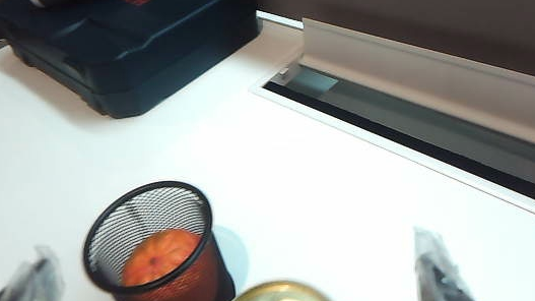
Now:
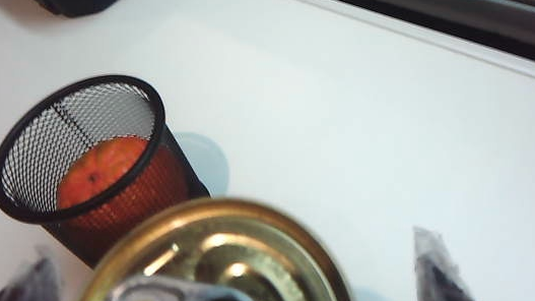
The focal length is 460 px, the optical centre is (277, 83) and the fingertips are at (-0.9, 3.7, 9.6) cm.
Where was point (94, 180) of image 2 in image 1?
[154, 263]
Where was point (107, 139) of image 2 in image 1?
[161, 230]
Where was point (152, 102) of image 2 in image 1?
[202, 204]
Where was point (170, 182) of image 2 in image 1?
[208, 268]
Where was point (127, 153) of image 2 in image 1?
[178, 242]
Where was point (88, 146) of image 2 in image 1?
[146, 234]
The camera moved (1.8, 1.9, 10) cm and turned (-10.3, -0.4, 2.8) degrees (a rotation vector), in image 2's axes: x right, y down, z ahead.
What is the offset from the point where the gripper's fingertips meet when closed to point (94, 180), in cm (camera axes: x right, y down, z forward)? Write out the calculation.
In image 1: (154, 263)
Lens distortion: small
Corrected for the turn = (154, 263) rotated by (10.3, 0.4, -2.8) degrees = (170, 178)
Parallax in x = 170 - 94 = 76 px
Pixels from centre = 170 - 277 = -107 px
Depth = (focal length * move right - pixels from centre * move ahead) / parallax = (460 * 1.8 - (-107) * 10) / 76 = (828 - (-1070)) / 76 = 1898 / 76 = 25.0 cm
Right of the camera = (x - centre x) * depth / focal length = (94 - 277) * 25.0 / 460 = -9.9 cm
Down from the camera = (y - centre y) * depth / focal length = (180 - 83) * 25.0 / 460 = 5.3 cm
Offset = (right, down, depth) - fingertips = (-9.9, 5.3, 25.0) - (-0.9, 3.7, 9.6) = (-9.0, 1.6, 15.4) cm
Between the fingers? no
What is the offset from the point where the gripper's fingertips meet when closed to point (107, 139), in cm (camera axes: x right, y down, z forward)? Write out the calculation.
In image 1: (161, 230)
Lens distortion: small
Corrected for the turn = (161, 230) rotated by (10.3, 0.4, -2.8) degrees = (174, 148)
Parallax in x = 174 - 107 = 67 px
Pixels from centre = 174 - 277 = -103 px
Depth = (focal length * move right - pixels from centre * move ahead) / parallax = (460 * 1.8 - (-103) * 10) / 67 = (828 - (-1030)) / 67 = 1858 / 67 = 27.7 cm
Right of the camera = (x - centre x) * depth / focal length = (107 - 277) * 27.7 / 460 = -10.2 cm
Down from the camera = (y - centre y) * depth / focal length = (139 - 83) * 27.7 / 460 = 3.4 cm
Offset = (right, down, depth) - fingertips = (-10.2, 3.4, 27.7) - (-0.9, 3.7, 9.6) = (-9.3, -0.3, 18.1) cm
Between the fingers? no
